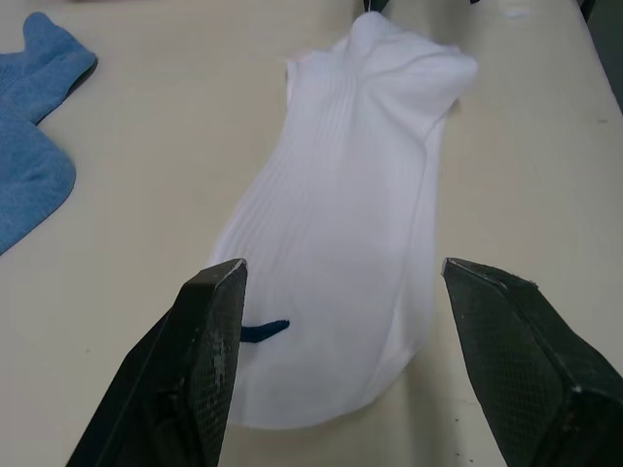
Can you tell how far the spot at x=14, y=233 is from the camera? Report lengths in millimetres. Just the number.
204
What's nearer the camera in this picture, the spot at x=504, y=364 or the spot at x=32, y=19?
spot at x=504, y=364
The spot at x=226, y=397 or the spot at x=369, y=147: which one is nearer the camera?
spot at x=226, y=397
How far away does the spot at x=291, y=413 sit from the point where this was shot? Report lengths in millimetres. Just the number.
129
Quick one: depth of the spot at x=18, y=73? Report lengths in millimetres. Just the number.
286
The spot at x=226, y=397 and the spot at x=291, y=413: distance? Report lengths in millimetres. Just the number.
62
